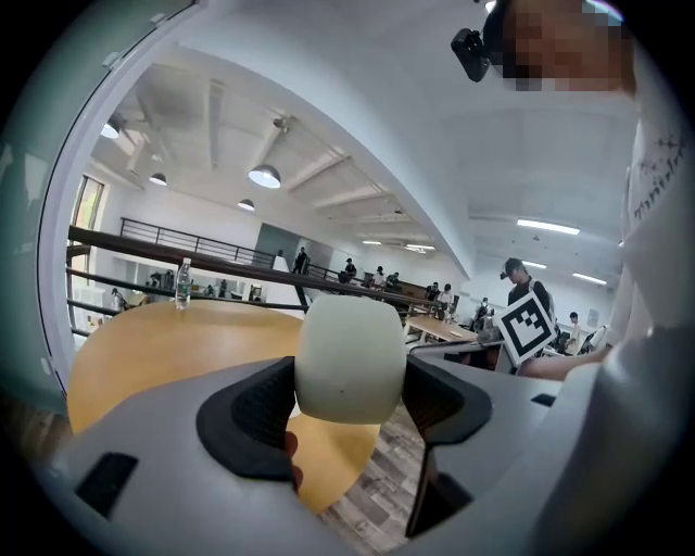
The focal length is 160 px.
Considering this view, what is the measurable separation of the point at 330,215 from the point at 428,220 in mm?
5427

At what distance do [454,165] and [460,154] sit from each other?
291mm

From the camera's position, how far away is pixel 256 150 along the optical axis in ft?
11.094

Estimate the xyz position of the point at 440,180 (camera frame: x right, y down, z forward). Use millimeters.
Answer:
(1521, -1599, 2288)

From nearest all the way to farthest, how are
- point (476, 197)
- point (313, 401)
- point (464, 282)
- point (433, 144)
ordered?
point (313, 401), point (433, 144), point (476, 197), point (464, 282)

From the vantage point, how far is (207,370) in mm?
326

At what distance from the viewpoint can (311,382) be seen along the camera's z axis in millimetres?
83

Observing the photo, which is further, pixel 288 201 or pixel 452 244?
pixel 288 201

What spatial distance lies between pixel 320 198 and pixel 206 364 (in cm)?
652.0

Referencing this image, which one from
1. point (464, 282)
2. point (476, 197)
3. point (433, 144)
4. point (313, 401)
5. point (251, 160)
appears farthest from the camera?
point (464, 282)

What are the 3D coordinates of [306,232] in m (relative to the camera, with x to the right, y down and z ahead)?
(-1.841, -1.934, 6.942)

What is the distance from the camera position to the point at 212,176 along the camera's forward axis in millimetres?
3987

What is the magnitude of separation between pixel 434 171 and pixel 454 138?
65.2cm

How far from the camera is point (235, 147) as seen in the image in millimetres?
3178

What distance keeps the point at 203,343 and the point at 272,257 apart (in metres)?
6.481

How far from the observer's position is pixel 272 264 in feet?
20.558

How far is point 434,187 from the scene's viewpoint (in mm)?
2166

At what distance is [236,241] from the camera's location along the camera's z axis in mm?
5172

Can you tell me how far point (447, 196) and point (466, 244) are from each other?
6.869 feet

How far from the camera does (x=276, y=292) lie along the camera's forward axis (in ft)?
16.424

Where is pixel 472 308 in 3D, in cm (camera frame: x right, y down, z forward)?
(447.4, 116.0, 503.3)

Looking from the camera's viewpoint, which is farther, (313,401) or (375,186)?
(375,186)

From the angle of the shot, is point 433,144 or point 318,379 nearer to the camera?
point 318,379
